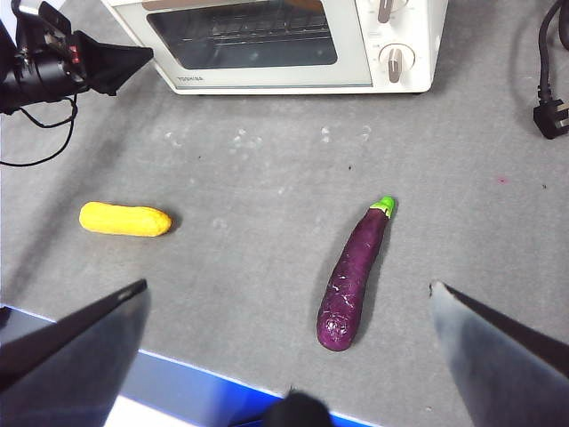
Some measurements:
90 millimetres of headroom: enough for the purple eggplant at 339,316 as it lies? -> Yes
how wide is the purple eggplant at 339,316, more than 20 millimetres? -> Yes
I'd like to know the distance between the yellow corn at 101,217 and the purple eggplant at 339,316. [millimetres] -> 331 millimetres
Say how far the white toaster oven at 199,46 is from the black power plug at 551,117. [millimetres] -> 394 millimetres
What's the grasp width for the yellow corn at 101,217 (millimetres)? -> 35 millimetres
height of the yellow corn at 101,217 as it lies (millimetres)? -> 37 millimetres
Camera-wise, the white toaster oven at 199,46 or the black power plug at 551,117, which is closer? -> The black power plug
